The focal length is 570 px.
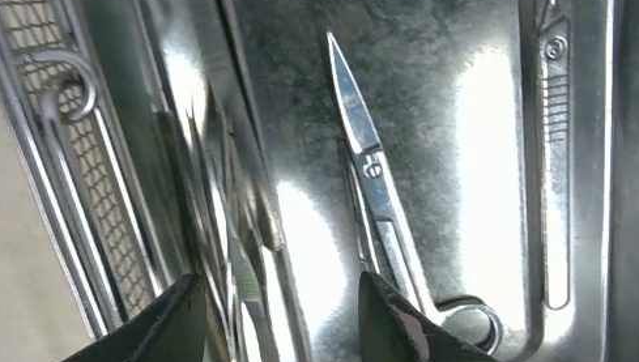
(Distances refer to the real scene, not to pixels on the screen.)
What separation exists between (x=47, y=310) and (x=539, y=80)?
0.650 feet

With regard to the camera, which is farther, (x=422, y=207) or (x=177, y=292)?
(x=422, y=207)

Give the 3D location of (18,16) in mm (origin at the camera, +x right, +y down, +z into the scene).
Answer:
(-67, -37, 124)

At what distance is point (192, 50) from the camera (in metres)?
0.178

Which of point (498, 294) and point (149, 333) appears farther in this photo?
point (498, 294)

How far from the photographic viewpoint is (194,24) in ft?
0.576

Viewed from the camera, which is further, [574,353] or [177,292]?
[574,353]

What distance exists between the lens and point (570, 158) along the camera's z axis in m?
0.195

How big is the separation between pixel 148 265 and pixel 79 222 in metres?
0.030

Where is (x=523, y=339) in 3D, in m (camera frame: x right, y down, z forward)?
(0.078, 0.061, 0.218)

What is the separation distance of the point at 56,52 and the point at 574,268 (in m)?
0.184

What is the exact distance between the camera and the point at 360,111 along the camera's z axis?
0.611 feet

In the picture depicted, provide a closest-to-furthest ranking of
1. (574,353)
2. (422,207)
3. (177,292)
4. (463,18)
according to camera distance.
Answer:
(177,292) < (463,18) < (422,207) < (574,353)

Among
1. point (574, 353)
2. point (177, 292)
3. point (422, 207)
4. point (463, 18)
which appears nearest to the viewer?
point (177, 292)

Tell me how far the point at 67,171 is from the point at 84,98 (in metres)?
0.019

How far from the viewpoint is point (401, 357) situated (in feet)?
0.288

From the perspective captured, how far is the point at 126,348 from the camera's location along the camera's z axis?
3.50 inches

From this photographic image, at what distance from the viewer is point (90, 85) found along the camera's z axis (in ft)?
0.454

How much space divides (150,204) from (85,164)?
4.8 cm

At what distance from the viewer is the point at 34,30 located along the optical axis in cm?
12.7

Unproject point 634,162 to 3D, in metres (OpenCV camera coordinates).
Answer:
(0.107, -0.006, 0.199)

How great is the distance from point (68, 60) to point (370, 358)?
98mm

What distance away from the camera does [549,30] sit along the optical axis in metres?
0.181
